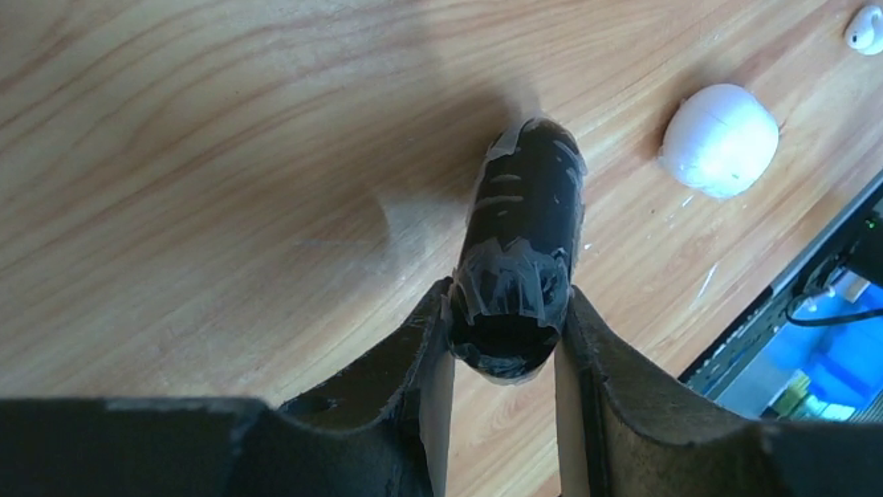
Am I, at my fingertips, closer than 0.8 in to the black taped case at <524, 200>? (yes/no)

no

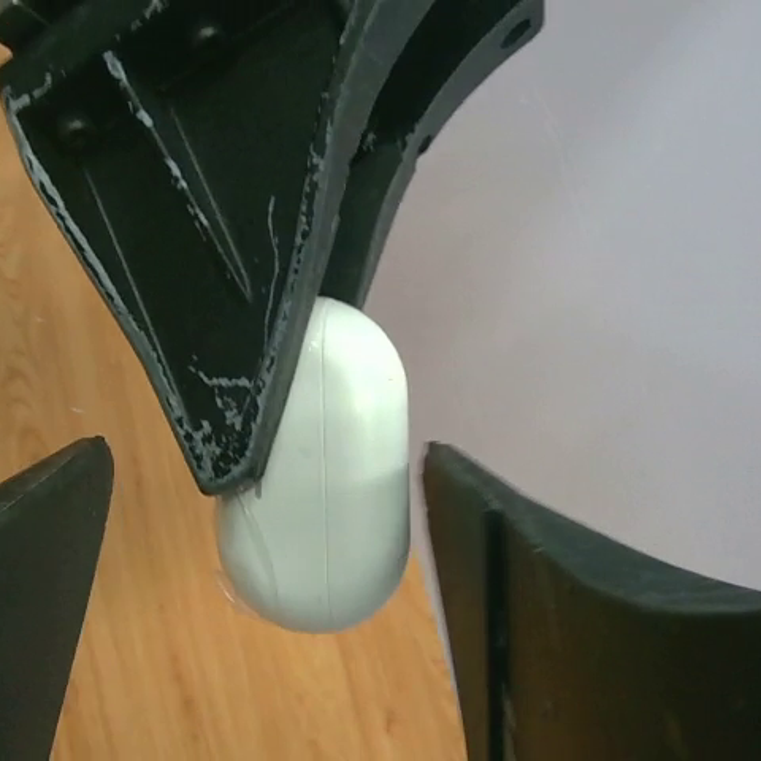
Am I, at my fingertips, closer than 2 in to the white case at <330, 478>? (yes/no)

yes

